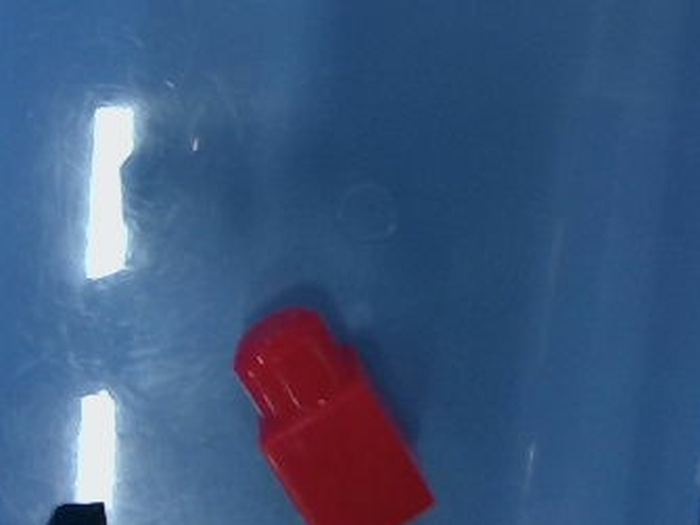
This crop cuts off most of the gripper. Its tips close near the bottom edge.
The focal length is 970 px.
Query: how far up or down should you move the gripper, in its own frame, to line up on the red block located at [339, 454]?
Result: down by 21 mm
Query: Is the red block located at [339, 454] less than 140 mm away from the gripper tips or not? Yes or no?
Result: yes
